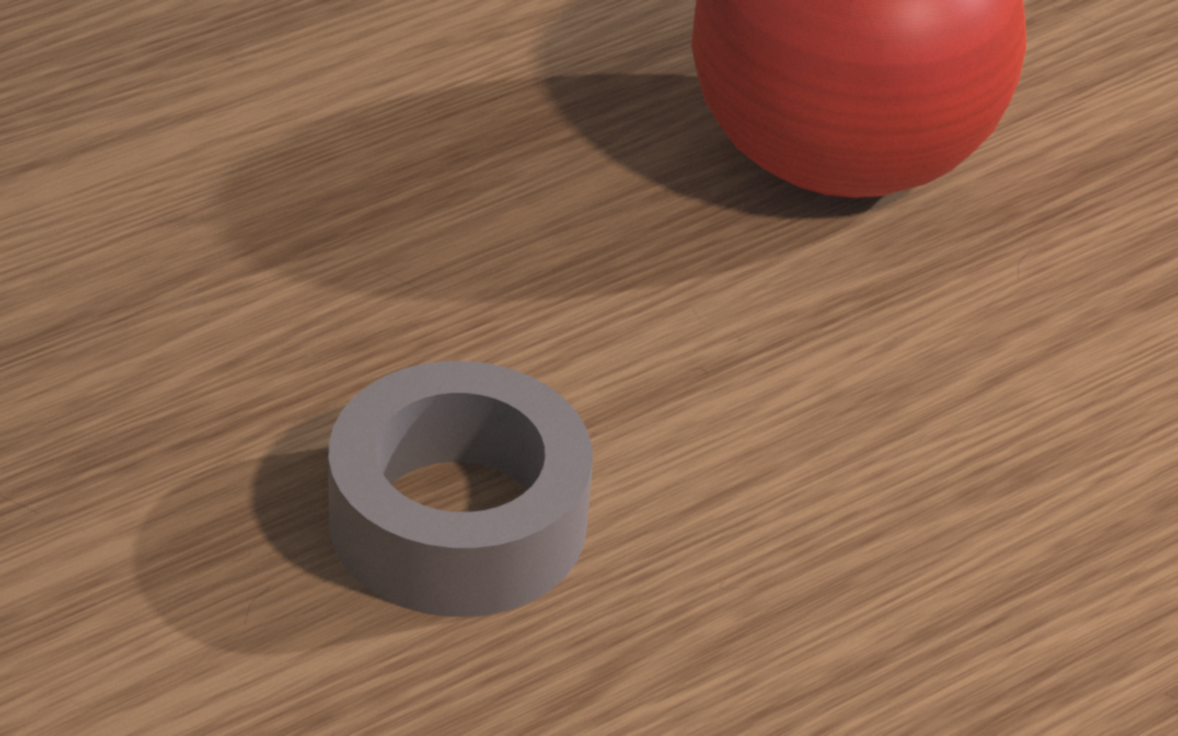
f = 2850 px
- dist the surface at (594, 595) to the surface at (881, 68)?
- 0.129 m
- How far would I have to move to get from the surface at (846, 659) to the surface at (530, 616) in a straight line?
- 0.060 m
- How much distance separates the camera from the surface at (846, 659)?
- 0.533 m
- Say whether the surface at (594, 595) is located less than 1 m from the camera that shot this. Return a boolean.
- True
